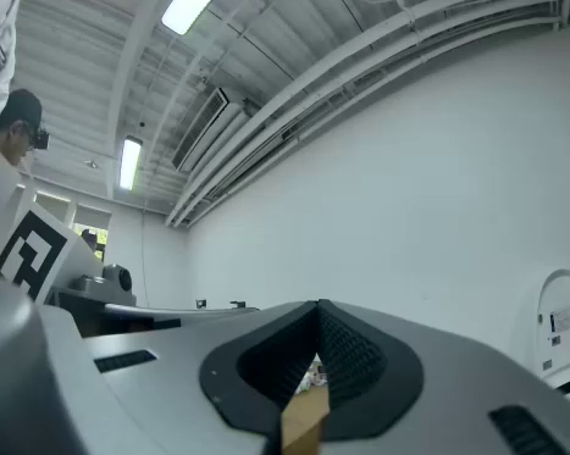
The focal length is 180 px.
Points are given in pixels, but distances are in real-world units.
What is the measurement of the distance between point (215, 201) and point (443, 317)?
283.3cm

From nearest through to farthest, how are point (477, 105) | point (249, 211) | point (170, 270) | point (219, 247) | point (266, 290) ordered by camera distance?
point (477, 105) → point (266, 290) → point (249, 211) → point (219, 247) → point (170, 270)

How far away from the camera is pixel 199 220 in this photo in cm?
343.1

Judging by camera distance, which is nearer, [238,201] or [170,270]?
[238,201]

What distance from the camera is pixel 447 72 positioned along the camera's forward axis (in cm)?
72.8

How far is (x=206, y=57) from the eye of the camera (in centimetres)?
115.6

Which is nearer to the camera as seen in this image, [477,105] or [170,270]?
[477,105]

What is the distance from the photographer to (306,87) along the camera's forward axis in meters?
1.386

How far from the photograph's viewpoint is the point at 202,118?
5.057 feet

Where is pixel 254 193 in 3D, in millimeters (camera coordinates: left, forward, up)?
(355, 2131, 387)

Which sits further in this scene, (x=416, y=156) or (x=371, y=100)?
(x=371, y=100)

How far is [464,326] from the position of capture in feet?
1.882

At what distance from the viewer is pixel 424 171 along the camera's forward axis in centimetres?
84.1

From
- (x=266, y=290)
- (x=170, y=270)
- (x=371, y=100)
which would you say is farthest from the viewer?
(x=170, y=270)

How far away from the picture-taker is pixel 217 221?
273.5 centimetres

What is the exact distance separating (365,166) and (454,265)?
2.734ft

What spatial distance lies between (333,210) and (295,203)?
410 mm

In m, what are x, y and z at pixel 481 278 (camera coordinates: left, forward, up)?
(-0.894, 0.557, -0.269)

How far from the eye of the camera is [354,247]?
3.634 ft

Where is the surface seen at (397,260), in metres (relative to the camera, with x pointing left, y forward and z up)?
(-0.609, 0.895, -0.194)

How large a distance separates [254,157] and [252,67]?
2.994 ft

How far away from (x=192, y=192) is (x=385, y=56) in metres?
2.572

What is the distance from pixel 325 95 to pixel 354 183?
70.5cm
